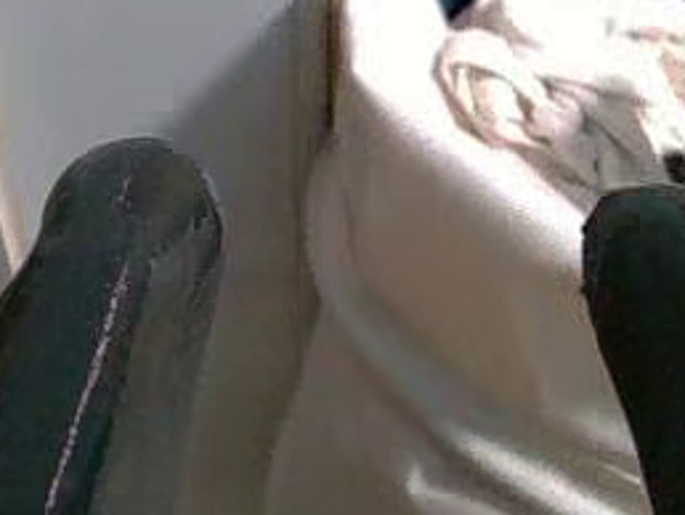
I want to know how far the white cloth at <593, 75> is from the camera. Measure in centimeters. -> 35.8 cm
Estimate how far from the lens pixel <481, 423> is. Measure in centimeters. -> 30.2 cm
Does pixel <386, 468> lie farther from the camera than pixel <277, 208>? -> Nope
